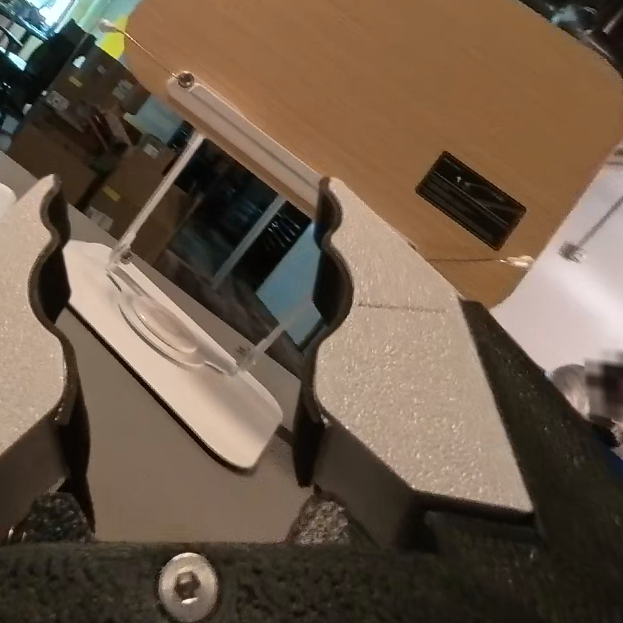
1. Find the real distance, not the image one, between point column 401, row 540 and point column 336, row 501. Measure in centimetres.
1.3 centimetres.
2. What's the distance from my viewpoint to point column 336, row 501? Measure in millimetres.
67 millimetres.
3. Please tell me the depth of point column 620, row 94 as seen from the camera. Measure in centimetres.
42.6 centimetres.
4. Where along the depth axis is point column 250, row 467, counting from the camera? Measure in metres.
0.339 metres.
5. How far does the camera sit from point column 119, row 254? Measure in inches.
16.3 inches.
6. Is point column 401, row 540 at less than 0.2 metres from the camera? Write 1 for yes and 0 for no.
1
